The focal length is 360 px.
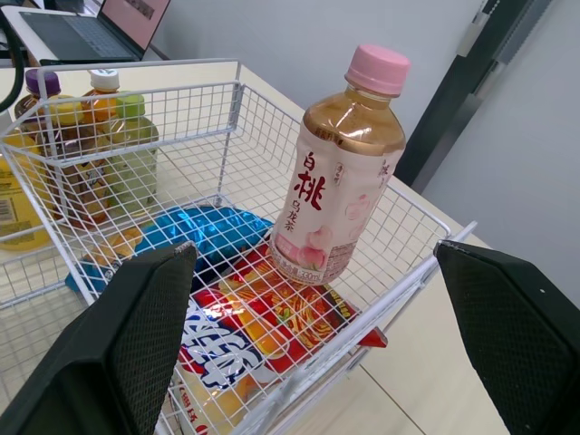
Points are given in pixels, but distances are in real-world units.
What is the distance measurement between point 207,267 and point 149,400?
276mm

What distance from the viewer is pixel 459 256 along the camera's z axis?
92 mm

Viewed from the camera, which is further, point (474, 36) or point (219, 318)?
point (474, 36)

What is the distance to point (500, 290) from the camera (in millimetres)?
73

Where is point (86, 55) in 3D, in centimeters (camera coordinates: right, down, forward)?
(-53.4, -42.8, 91.6)

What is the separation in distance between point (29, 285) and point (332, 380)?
30.8 centimetres

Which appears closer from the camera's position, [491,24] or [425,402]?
[425,402]

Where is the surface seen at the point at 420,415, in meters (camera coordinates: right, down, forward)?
(0.132, 0.200, 0.358)

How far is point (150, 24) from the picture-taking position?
3.195ft

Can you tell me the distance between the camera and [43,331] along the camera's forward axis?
318 millimetres

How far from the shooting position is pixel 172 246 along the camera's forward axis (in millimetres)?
90

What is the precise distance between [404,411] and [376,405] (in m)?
0.031

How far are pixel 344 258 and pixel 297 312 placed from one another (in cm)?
8.2

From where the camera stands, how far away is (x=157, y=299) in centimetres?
7.2

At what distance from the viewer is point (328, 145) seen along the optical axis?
195 mm

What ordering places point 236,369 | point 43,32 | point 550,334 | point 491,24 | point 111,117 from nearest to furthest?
point 550,334
point 236,369
point 111,117
point 491,24
point 43,32

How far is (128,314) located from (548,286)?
0.080m

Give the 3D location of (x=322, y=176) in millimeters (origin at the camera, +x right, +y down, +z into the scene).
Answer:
(18, -25, 207)

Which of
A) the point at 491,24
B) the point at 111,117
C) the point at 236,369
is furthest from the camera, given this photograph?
the point at 491,24

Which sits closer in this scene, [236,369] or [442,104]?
[236,369]

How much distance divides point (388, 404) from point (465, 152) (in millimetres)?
611

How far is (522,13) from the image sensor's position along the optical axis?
0.592m

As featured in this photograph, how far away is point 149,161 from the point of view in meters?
0.398
